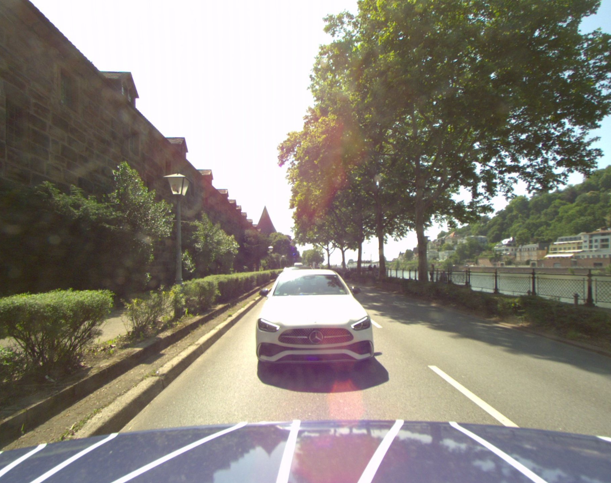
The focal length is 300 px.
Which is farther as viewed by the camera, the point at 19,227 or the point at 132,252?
the point at 132,252

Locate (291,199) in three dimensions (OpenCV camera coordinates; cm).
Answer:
(-213, -602, 4520)

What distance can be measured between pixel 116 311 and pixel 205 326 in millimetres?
4855

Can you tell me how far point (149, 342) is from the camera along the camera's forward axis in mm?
5198

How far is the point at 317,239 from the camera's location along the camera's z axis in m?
72.6

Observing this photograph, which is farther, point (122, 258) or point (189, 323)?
point (122, 258)

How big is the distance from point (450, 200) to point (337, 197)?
15.3 metres

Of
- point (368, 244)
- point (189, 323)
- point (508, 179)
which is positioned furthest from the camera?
point (368, 244)

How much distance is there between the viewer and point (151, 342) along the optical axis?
16.8ft

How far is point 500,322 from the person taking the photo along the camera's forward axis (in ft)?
28.7

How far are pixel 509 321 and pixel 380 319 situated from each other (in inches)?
138

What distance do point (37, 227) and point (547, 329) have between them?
13.0 meters

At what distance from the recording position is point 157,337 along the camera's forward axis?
5559 millimetres

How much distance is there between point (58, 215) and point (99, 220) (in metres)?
1.14

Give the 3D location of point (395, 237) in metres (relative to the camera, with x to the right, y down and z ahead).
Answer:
(13.12, -0.38, 45.33)

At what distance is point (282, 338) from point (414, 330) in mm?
4914

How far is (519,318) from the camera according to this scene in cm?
819

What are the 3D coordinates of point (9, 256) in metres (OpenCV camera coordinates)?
(-7.40, 0.39, 7.40)

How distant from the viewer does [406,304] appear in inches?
525

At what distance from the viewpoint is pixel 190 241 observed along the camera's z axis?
18934 mm

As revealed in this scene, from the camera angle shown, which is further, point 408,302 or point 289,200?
point 289,200

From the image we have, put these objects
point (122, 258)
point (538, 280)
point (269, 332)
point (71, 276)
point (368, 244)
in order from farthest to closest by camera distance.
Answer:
point (368, 244)
point (538, 280)
point (122, 258)
point (71, 276)
point (269, 332)

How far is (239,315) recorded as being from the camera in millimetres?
9119
